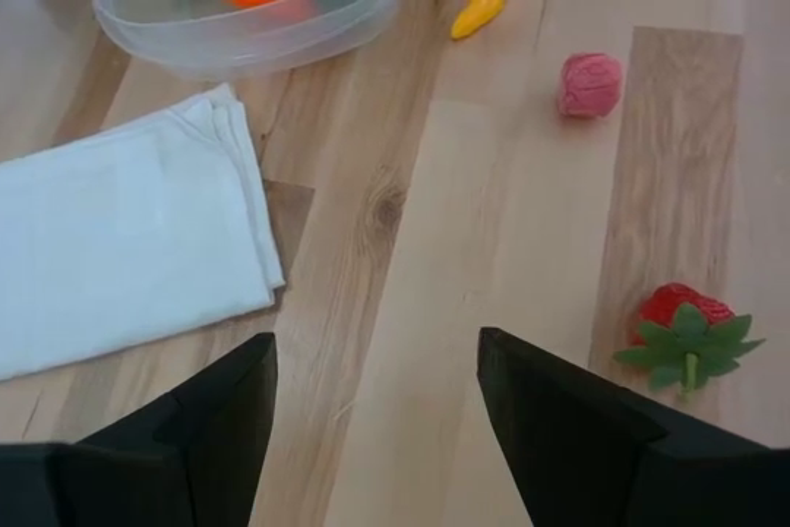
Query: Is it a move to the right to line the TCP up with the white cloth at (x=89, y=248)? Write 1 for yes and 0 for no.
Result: 0
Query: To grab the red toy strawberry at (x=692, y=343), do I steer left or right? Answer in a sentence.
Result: I'm going with right.
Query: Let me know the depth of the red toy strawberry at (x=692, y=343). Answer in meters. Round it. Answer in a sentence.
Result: The red toy strawberry at (x=692, y=343) sits about 0.17 m away.
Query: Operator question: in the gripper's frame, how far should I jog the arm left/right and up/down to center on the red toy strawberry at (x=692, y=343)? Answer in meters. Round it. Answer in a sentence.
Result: The sideways and vertical offset from the gripper's axis to the red toy strawberry at (x=692, y=343) is 0.12 m to the right and 0.03 m down.
